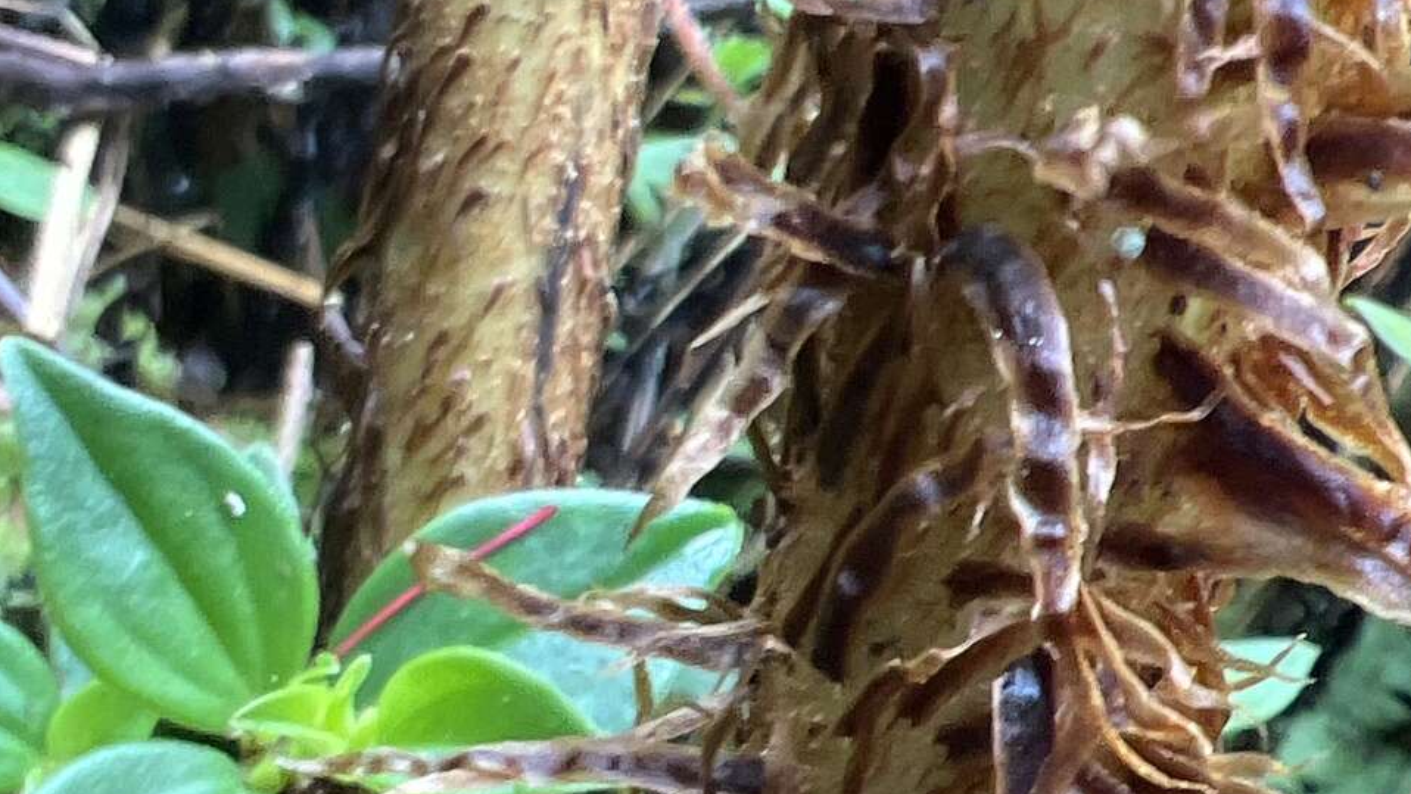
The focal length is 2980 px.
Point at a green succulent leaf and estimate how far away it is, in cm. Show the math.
Location: (557, 570)
Endpoints: (335, 622), (732, 561)
Apparent span = sqrt((732 - 335)^2 + (622 - 561)^2) = 402 px
Real span ≈ 3.2 cm
Depth = focal length * real span / apparent span = 2980 * 3.2 / 402 = 23.7 cm
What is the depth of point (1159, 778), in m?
0.19
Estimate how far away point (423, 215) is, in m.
0.26
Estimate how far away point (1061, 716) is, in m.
0.18
